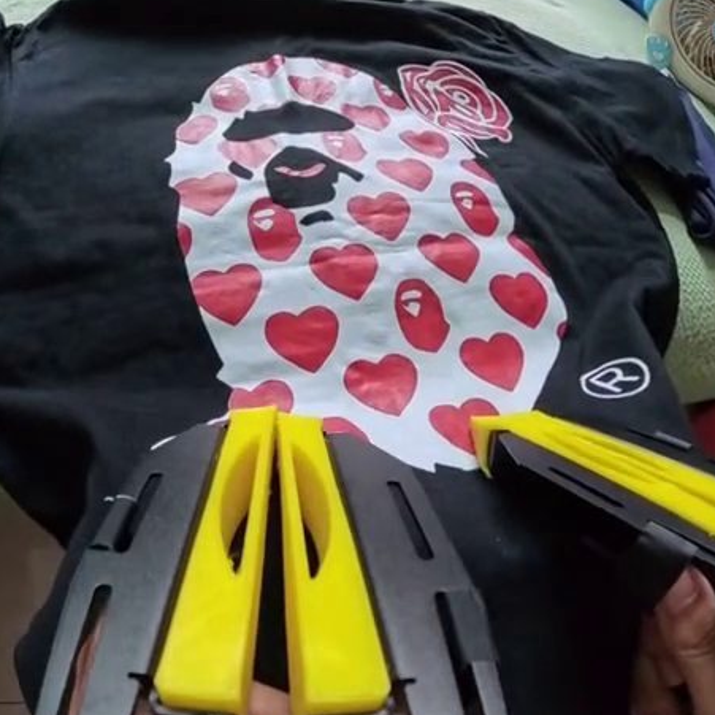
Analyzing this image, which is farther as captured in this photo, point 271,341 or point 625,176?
point 625,176

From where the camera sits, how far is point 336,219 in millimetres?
367

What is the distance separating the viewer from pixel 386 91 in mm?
473

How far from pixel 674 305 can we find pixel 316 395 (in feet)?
1.326

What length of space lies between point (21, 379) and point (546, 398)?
1.312 feet

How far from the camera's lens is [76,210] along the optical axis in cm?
31.9

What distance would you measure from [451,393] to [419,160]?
23.5 centimetres

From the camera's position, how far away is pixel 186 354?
0.994 feet

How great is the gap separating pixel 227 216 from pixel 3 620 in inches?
34.18

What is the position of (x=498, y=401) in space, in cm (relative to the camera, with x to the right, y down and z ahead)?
(11.0, 3.1, 34.0)

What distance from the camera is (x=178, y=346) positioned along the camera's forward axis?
303mm

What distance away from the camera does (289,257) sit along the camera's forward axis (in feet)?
1.132

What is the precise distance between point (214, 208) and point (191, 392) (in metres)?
0.157

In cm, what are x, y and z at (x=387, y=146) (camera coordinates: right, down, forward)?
(3.4, -20.9, 42.6)

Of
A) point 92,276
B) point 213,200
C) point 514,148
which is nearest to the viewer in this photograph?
point 92,276

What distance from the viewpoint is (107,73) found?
1.271ft

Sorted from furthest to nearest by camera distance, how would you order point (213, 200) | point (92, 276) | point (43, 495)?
point (213, 200) > point (92, 276) > point (43, 495)

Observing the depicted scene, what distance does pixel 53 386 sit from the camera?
266 millimetres

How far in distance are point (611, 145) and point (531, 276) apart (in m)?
0.273

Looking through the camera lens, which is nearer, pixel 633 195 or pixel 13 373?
pixel 13 373

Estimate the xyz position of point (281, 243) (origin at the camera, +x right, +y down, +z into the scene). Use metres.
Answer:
(-0.058, -0.091, 0.348)

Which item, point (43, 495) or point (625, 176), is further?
point (625, 176)

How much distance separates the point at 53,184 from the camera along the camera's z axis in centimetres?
32.1
